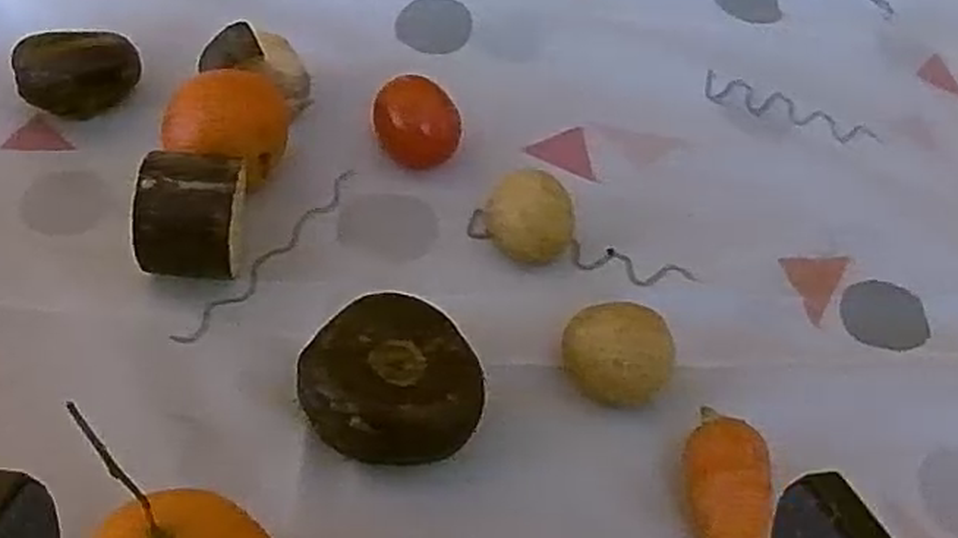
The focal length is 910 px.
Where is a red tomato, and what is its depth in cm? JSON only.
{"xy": [419, 125], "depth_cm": 28.1}
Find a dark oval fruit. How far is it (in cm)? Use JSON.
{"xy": [387, 383], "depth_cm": 20.0}
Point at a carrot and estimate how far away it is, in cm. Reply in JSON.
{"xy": [728, 469], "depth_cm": 18.8}
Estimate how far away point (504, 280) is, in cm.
25.5
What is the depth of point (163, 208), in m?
0.232
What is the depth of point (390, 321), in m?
0.214
